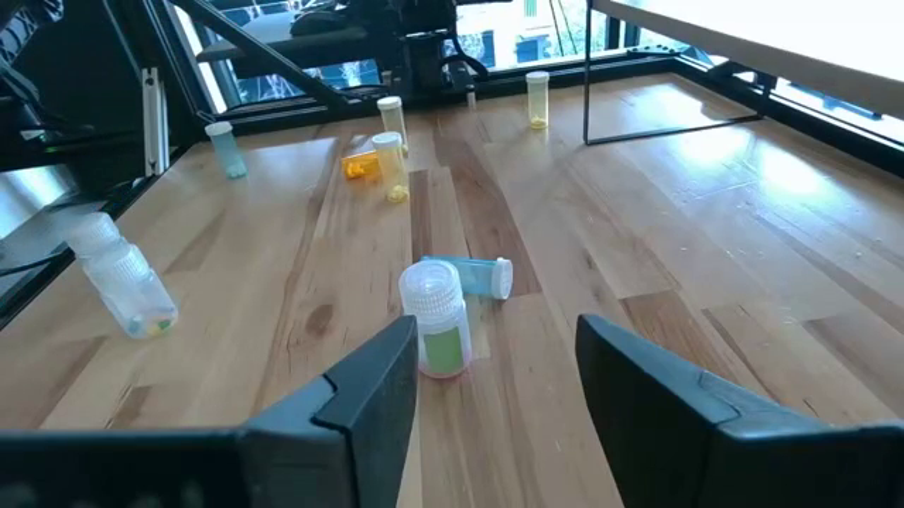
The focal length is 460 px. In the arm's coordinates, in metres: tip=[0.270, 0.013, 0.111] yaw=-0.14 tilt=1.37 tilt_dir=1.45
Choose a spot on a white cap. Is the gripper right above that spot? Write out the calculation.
White cap: pixel (428, 281)
Going straight down, the gripper lands: below the image
Error right in the image ≈ -0.033 m
Error up in the image ≈ 0.106 m
Image right, in the arm's axes = (cos(yaw), sin(yaw)) = (cos(-0.14), sin(-0.14)) = (0.990, -0.140)
Image up, in the arm's axes = (-sin(yaw), cos(yaw)) = (0.140, 0.990)
Move = error right × image right + error up × image up = -0.033 × (0.990, -0.140) + 0.106 × (0.140, 0.990) = (-0.018, 0.110) m
Goal = tip + move = (0.270, 0.013) + (-0.018, 0.110) = (0.252, 0.123) m
Distance to move = √((-0.018)² + 0.110²) = 0.111 m
Lined up (within 0.02 m)? 0.111 ≥ 0.02, so no
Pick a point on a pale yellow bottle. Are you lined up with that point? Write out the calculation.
Pale yellow bottle: pixel (387, 141)
Going straight down, the gripper lands: below the image
Error right in the image ≈ -0.081 m
Error up in the image ≈ 0.317 m
Image right, in the arm's axes = (cos(yaw), sin(yaw)) = (cos(-0.14), sin(-0.14)) = (0.990, -0.140)
Image up, in the arm's axes = (-sin(yaw), cos(yaw)) = (0.140, 0.990)
Move = error right × image right + error up × image up = -0.081 × (0.990, -0.140) + 0.317 × (0.140, 0.990) = (-0.036, 0.325) m
Goal = tip + move = (0.270, 0.013) + (-0.036, 0.325) = (0.234, 0.338) m
Distance to move = √((-0.036)² + 0.325²) = 0.327 m
Lined up (within 0.02 m)? 0.327 ≥ 0.02, so no
